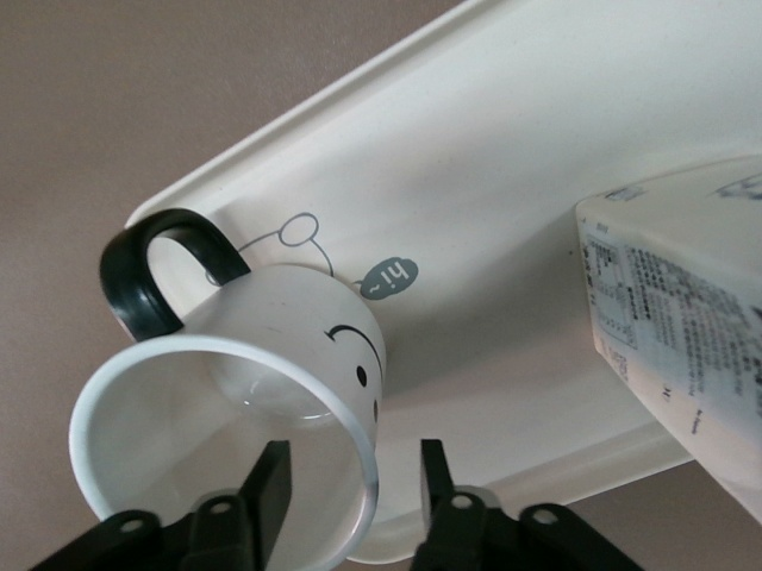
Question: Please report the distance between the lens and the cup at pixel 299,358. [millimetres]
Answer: 129

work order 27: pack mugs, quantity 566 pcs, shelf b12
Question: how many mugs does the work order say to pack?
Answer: 566 pcs

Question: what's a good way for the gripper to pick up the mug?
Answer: pinch the rim or grab the handle

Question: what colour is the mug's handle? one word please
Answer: black

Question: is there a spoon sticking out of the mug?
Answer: no, there isn't

